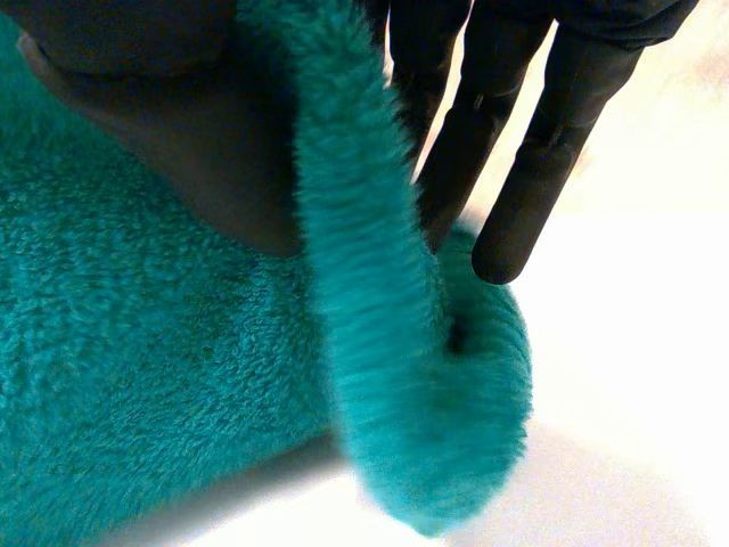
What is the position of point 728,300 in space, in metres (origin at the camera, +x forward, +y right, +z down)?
(0.301, 0.249, 0.021)

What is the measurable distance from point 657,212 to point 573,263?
6.95 inches

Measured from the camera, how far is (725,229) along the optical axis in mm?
479

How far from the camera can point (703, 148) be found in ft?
1.533

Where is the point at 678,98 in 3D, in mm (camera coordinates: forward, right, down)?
(465, 332, -179)

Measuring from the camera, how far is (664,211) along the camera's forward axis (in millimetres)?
499

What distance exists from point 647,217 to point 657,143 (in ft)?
0.267

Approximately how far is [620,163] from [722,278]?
20.2 cm

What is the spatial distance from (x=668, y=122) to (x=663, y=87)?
0.037 metres

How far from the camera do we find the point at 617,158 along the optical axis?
0.503m

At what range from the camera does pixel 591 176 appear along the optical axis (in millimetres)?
519

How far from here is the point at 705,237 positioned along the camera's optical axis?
0.482 m

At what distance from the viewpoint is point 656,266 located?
0.388 meters

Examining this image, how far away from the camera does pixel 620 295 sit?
12.62 inches

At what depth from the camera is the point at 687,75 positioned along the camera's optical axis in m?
0.457

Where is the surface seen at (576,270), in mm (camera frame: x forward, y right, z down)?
(390, 189, 1)
